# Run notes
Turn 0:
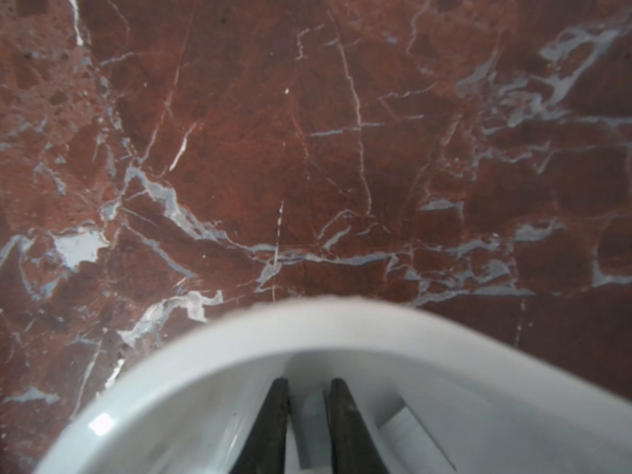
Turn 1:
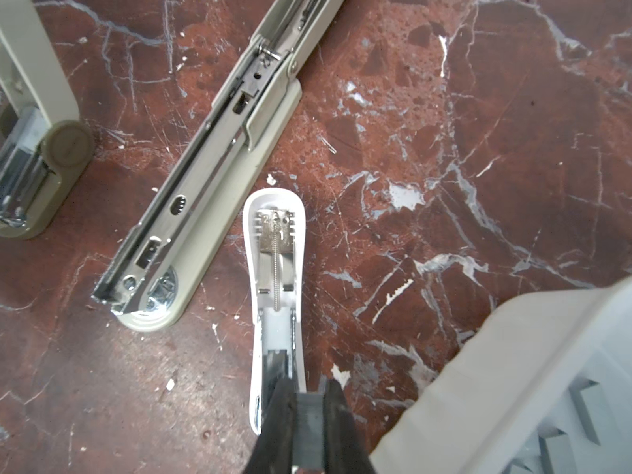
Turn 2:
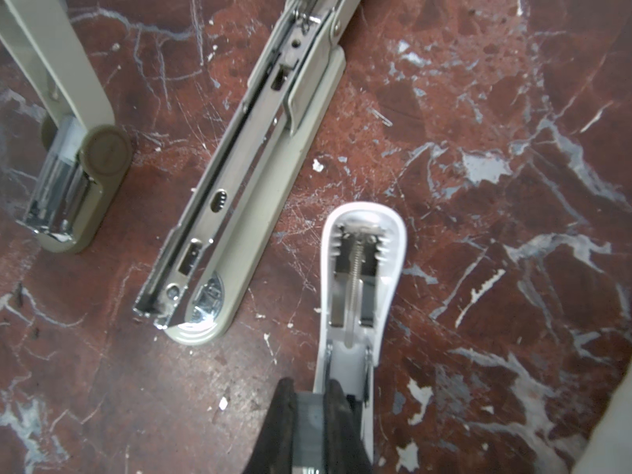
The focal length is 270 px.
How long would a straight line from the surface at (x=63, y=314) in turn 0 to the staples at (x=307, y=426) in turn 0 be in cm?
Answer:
The distance is about 10.2 centimetres.
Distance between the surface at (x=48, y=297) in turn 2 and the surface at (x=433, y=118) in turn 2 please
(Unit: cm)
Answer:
Roughly 21.5 centimetres.
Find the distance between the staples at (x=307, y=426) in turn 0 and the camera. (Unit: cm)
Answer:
I'd estimate 9.3 centimetres.
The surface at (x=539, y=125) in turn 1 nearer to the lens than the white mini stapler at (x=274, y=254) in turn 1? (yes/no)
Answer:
no
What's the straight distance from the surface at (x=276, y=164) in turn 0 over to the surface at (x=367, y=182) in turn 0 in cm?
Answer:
3.6 centimetres or so.
